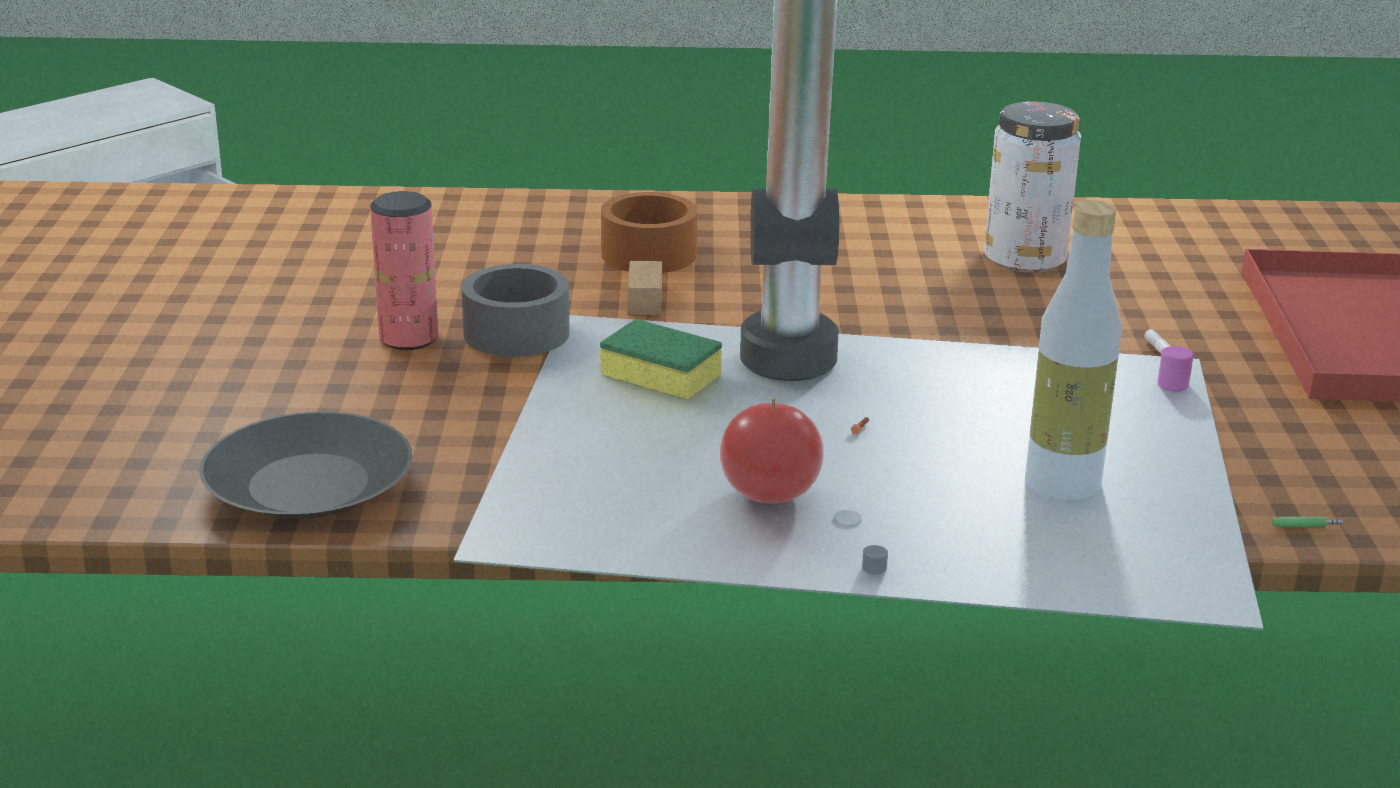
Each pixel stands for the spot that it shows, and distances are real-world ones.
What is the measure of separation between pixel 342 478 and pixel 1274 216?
106.6cm

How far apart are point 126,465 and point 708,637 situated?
1.075 meters

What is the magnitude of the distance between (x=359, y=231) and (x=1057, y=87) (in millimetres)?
2860

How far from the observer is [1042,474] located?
146.6 cm

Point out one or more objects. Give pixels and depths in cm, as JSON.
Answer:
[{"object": "can", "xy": [404, 269], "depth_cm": 164.6}]

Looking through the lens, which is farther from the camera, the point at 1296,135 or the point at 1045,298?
the point at 1296,135

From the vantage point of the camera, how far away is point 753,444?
1.413 m

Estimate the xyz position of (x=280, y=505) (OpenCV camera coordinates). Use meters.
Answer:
(-0.319, 0.085, 1.436)

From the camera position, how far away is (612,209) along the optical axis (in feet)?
6.155

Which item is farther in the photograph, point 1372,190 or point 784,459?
point 1372,190

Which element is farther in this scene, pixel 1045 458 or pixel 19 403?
pixel 19 403

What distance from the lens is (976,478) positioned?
149.4 centimetres

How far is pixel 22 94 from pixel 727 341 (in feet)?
10.156

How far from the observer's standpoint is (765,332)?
5.396 feet

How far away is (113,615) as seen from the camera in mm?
2452

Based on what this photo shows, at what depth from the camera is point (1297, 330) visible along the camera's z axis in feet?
5.727

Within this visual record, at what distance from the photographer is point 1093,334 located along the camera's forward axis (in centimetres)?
140.2

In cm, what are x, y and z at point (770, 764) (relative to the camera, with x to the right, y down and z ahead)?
(8.2, 43.2, 220.2)
